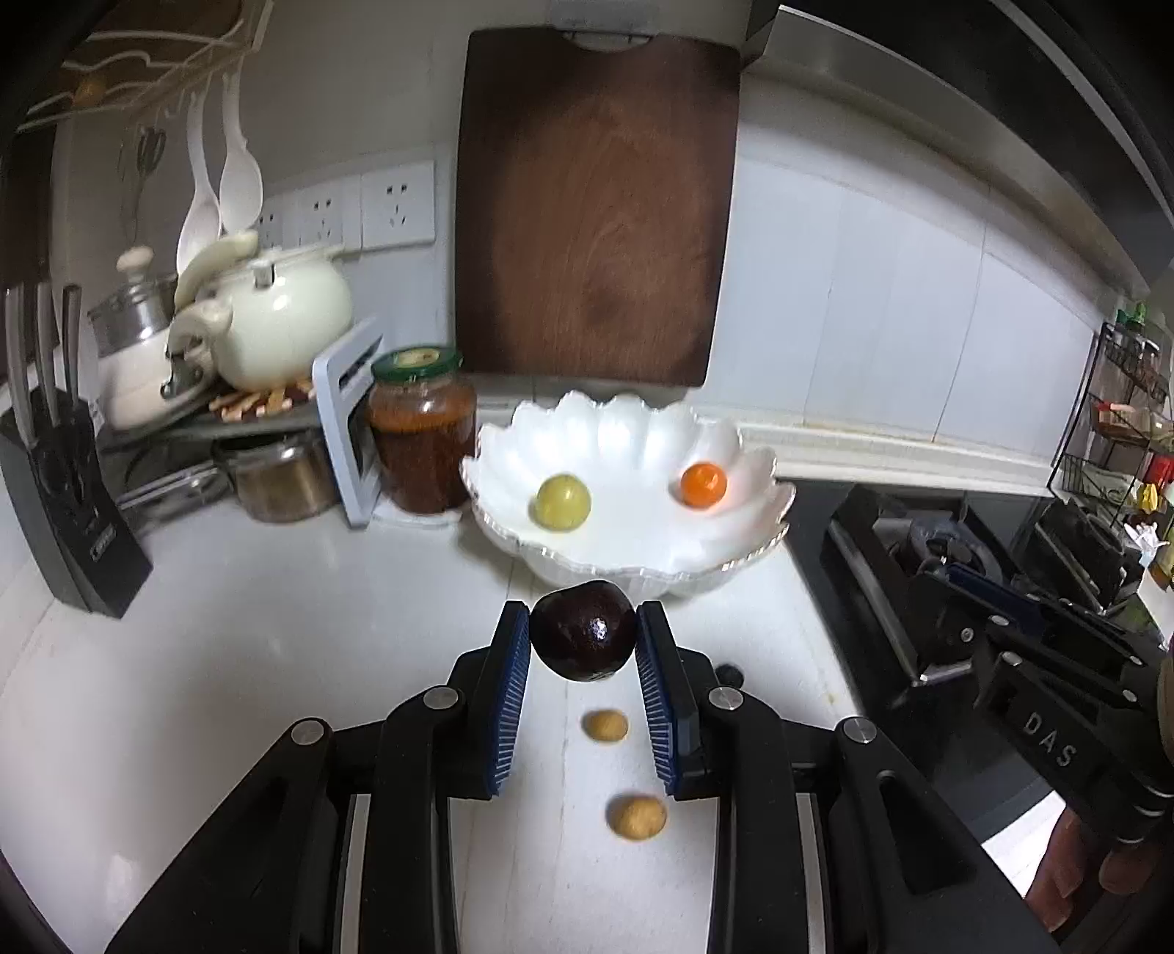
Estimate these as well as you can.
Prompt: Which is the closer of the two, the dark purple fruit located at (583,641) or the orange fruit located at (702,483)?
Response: Of the dark purple fruit located at (583,641) and the orange fruit located at (702,483), nearest the camera position is the dark purple fruit.

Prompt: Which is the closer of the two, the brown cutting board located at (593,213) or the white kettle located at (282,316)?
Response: Of the brown cutting board located at (593,213) and the white kettle located at (282,316), nearest the camera position is the white kettle.

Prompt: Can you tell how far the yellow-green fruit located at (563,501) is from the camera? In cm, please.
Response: The range from the camera to the yellow-green fruit located at (563,501) is 37.3 cm.

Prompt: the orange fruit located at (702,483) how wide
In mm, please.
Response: The breadth of the orange fruit located at (702,483) is about 45 mm.

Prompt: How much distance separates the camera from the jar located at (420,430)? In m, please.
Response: The jar located at (420,430) appears at a camera distance of 0.352 m.

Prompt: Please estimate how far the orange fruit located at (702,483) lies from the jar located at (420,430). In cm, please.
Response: The orange fruit located at (702,483) and the jar located at (420,430) are 25.6 cm apart.

